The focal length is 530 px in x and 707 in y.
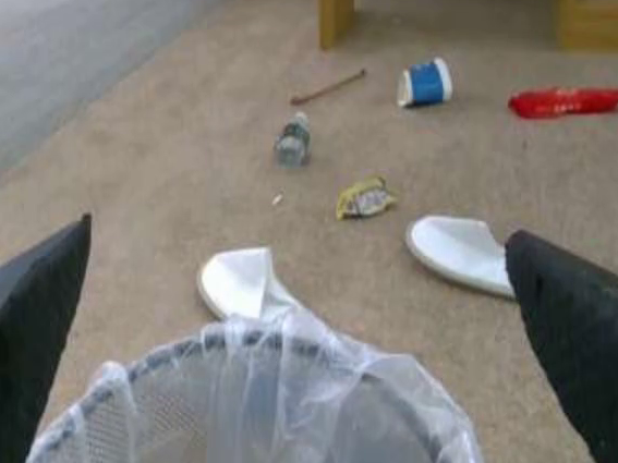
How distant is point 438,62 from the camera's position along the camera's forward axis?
1.27m

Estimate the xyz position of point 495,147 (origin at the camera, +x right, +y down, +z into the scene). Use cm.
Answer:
(36.8, -12.5, 109.2)

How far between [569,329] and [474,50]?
1.51 meters

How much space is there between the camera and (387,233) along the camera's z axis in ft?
2.94

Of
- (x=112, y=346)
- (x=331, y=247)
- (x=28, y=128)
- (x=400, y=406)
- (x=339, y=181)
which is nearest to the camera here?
(x=400, y=406)

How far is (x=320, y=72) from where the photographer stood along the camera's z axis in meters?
1.47

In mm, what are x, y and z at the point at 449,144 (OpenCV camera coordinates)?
(286, -134, 1120)

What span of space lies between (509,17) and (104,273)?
4.577ft

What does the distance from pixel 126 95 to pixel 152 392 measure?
4.081ft

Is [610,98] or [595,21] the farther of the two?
[595,21]

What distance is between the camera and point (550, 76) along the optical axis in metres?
1.34

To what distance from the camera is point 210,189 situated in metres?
1.04

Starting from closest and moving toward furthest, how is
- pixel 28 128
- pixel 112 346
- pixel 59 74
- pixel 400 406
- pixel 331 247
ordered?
pixel 400 406 < pixel 112 346 < pixel 331 247 < pixel 28 128 < pixel 59 74

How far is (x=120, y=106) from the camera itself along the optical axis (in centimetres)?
139.0

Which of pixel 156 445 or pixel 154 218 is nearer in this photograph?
pixel 156 445

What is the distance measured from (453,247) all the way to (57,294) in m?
0.75

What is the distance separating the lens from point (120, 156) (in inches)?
46.05

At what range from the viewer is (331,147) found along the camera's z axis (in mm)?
1135

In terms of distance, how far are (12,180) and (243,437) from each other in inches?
39.57

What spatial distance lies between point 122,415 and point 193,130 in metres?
0.98

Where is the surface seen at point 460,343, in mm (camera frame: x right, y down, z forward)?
(196, 110, 708)

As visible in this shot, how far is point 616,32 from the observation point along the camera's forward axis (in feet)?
4.65

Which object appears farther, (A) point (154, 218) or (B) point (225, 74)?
(B) point (225, 74)
